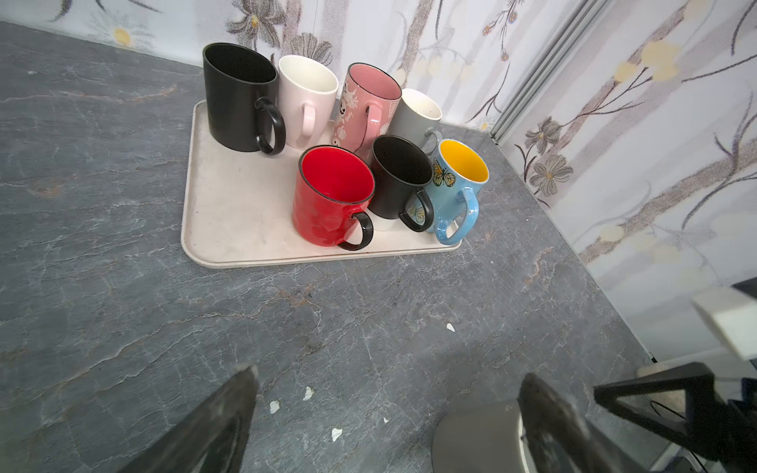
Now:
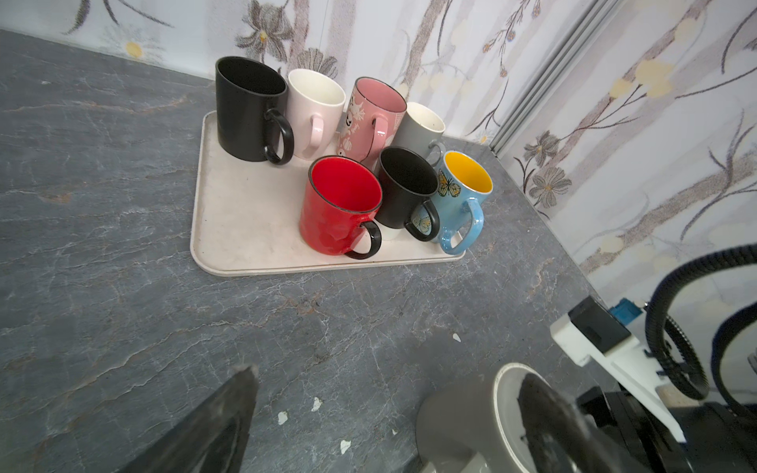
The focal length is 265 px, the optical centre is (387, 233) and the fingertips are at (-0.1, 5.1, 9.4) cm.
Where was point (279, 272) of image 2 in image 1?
[272, 264]
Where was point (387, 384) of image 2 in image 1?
[380, 374]
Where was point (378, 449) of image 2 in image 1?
[369, 436]
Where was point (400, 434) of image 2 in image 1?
[392, 422]
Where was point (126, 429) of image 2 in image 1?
[119, 418]
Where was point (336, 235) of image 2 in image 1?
[328, 226]
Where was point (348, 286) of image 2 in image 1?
[342, 277]
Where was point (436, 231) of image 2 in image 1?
[430, 222]
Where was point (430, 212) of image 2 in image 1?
[424, 202]
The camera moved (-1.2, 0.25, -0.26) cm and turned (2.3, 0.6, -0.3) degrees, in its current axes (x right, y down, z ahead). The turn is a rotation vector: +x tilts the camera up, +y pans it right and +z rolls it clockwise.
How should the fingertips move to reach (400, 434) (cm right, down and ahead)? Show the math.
In image 1: (392, 422)
Lens distortion: small
Corrected for the turn = (392, 422) rotated by (-2.3, -0.6, 0.3) degrees = (388, 439)
Parallax in x = 388 - 400 = -12 px
Pixels from centre = 388 - 387 = 1 px
Depth = (focal length * move right - pixels from centre * move ahead) / parallax = (265 * (-1.2) - 1 * (-0.26)) / (-12) = (-318 - (-0.26)) / (-12) = -317.74 / (-12) = 26.5 cm
Right of the camera: about 1.3 cm
Down from the camera: about 18.8 cm
From the fingertips = (right, down, depth) - fingertips = (1.3, 18.8, 26.5) - (-0.1, 5.1, 9.4) = (1.4, 13.7, 17.1) cm
Between the fingers? no
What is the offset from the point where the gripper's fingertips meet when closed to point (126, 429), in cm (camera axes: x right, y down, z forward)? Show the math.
In image 1: (119, 418)
Lens distortion: small
Corrected for the turn = (119, 418) rotated by (-2.3, -0.6, 0.3) degrees = (104, 435)
Parallax in x = 104 - 126 = -22 px
Pixels from centre = 104 - 387 = -283 px
Depth = (focal length * move right - pixels from centre * move ahead) / parallax = (265 * (-1.2) - (-283) * (-0.26)) / (-22) = (-318 - 73.58) / (-22) = -391.58 / (-22) = 17.8 cm
Right of the camera: about -17.6 cm
Down from the camera: about 12.4 cm
From the fingertips = (right, down, depth) - fingertips = (-17.6, 12.4, 17.8) - (-0.1, 5.1, 9.4) = (-17.5, 7.3, 8.4) cm
Between the fingers? no
